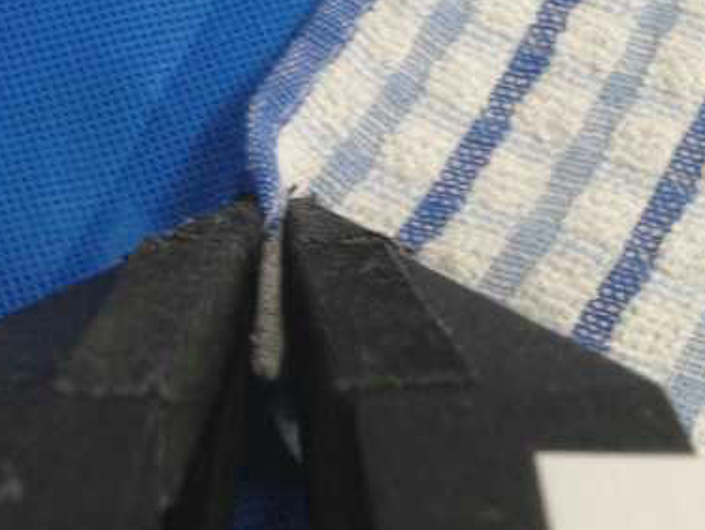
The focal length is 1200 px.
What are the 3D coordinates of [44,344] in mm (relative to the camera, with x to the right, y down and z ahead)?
(-27, 7, 104)

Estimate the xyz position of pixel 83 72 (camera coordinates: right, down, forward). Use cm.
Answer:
(-3.9, -2.8, 17.0)

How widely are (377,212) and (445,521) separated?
9.2 cm

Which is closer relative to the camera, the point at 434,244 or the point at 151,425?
the point at 151,425

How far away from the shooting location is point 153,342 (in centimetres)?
10.7

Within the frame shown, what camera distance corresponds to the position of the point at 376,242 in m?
0.140

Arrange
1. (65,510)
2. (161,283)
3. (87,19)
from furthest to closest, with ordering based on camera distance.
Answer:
(87,19) > (161,283) > (65,510)

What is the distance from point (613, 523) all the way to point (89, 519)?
3.8 cm

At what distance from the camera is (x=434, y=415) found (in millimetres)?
94

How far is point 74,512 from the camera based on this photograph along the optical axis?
3.30 inches

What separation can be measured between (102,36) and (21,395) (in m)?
0.090

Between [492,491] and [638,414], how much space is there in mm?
13

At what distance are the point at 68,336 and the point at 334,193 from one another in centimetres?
7.2

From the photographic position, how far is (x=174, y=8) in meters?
0.174

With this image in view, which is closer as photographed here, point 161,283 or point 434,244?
point 161,283

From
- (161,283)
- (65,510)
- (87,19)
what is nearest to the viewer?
(65,510)

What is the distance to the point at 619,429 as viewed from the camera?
9.3cm

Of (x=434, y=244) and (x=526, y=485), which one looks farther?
(x=434, y=244)

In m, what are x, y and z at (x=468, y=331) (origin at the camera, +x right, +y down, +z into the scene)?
(0.010, 0.006, 0.110)

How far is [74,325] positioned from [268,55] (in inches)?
3.13

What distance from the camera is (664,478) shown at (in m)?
0.091

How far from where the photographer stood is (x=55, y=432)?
0.295 feet

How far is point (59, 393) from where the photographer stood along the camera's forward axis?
0.309 ft
